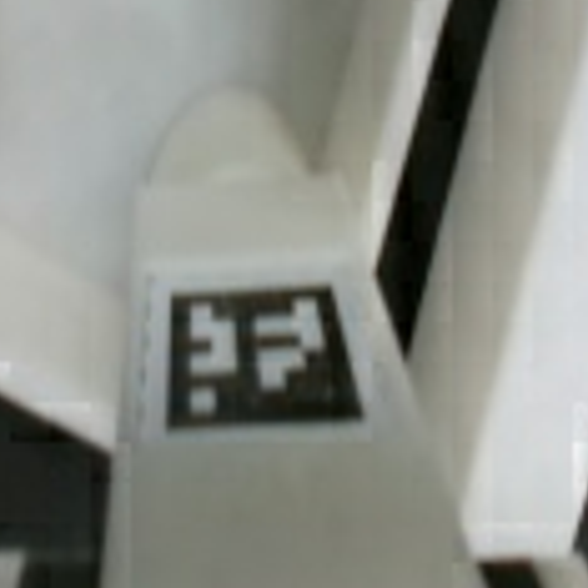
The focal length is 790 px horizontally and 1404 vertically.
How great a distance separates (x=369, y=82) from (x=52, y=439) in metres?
0.07

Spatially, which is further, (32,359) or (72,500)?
(72,500)

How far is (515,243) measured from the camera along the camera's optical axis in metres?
0.14

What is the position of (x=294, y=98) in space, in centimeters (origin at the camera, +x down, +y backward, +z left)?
(-2.0, -14.3, 0.0)

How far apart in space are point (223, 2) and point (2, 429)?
0.06m

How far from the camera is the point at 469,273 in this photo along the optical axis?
146 mm

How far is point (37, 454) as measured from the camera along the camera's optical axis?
15.0cm

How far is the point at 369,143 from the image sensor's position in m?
0.12

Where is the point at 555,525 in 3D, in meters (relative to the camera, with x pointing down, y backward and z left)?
(0.021, -0.139, -0.043)

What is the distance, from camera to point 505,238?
138 millimetres

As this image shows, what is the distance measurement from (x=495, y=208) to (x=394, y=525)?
82 millimetres

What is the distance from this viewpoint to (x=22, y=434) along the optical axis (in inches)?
5.85

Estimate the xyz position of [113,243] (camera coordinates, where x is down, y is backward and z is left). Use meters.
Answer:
(-0.005, -0.142, 0.033)

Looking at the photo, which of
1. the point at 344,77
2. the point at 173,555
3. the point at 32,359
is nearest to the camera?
the point at 173,555

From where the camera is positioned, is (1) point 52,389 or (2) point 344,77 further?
(2) point 344,77

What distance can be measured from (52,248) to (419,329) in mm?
71

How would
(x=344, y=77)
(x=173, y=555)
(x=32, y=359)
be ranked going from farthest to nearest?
(x=344, y=77), (x=32, y=359), (x=173, y=555)

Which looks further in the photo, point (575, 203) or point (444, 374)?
point (444, 374)

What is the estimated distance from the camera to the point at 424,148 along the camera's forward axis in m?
0.15

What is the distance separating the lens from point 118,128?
0.14 metres

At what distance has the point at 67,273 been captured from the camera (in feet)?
0.46
